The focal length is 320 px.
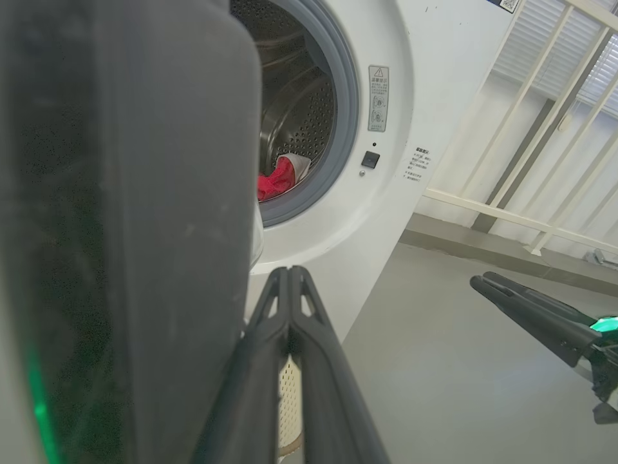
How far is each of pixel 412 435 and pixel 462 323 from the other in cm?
58.8

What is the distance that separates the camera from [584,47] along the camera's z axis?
1.231 metres

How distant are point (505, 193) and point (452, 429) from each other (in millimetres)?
1165

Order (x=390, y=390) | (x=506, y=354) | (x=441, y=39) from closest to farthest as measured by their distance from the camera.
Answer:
1. (x=441, y=39)
2. (x=390, y=390)
3. (x=506, y=354)

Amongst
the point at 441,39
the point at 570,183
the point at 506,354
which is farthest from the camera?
the point at 570,183

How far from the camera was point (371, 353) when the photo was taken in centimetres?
82.6

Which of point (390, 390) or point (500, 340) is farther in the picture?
point (500, 340)

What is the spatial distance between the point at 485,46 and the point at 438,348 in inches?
32.97

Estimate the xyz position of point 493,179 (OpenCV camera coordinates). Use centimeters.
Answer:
(84.9, -24.0, 149.1)

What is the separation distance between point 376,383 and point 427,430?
14.5 centimetres

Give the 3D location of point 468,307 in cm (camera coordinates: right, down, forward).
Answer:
(63.4, 29.9, 125.9)

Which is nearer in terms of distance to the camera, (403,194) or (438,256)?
(403,194)

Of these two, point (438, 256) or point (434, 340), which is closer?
point (434, 340)

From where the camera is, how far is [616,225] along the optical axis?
1.605 metres

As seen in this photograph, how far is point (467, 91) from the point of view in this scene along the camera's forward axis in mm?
409

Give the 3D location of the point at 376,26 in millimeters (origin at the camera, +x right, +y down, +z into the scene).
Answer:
(81, -246, 386)

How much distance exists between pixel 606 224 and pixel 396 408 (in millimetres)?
1634

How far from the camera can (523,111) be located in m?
1.359

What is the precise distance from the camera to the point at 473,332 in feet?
3.642

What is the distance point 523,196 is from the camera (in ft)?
4.990

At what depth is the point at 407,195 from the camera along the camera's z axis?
478 millimetres

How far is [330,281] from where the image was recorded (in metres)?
0.532

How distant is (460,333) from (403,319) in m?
0.233
